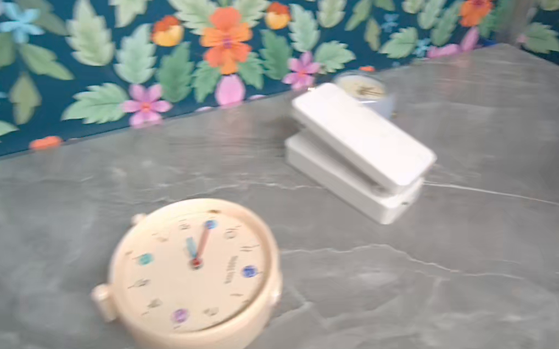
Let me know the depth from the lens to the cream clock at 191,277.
27.0 centimeters.
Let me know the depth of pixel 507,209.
38.5 centimeters.
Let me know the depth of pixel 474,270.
32.3 centimeters.
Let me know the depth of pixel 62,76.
45.1 centimeters.
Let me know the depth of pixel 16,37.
41.2 centimeters.
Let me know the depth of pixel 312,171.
40.7 centimeters.
